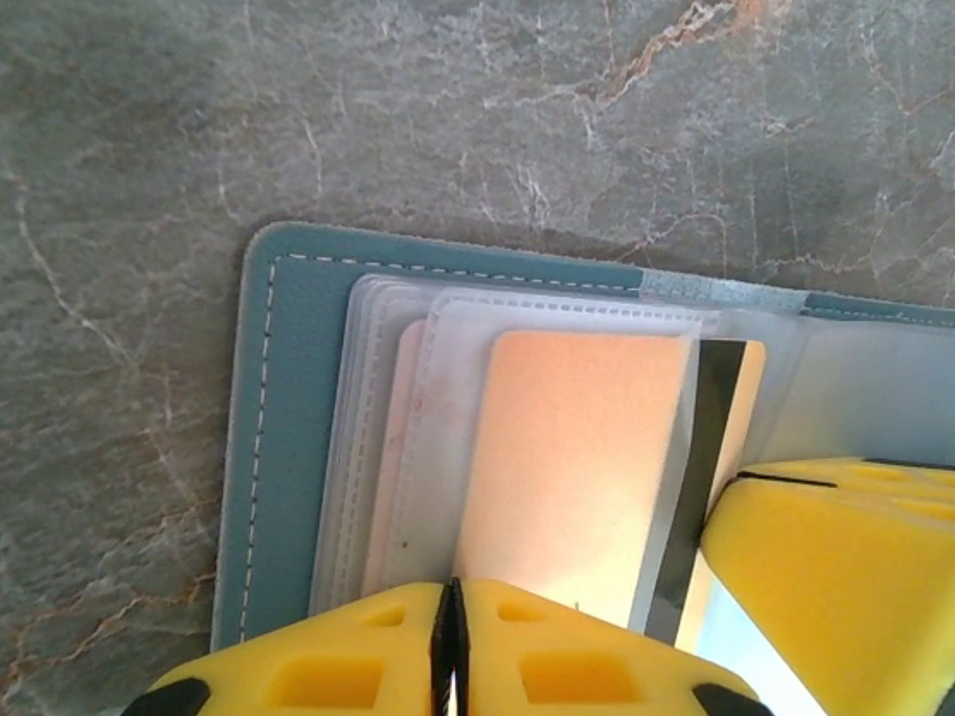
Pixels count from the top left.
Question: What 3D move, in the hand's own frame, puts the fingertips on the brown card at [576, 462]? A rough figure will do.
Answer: 18 mm right, 17 mm up, 12 mm forward

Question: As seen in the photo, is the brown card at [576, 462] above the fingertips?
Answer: yes

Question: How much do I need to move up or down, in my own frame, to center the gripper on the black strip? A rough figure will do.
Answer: 7 mm up

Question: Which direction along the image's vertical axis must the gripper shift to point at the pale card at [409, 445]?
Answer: up

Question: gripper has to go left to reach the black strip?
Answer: no

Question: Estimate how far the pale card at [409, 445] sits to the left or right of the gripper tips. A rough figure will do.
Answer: 5 mm left

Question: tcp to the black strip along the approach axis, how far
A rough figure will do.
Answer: approximately 22 mm

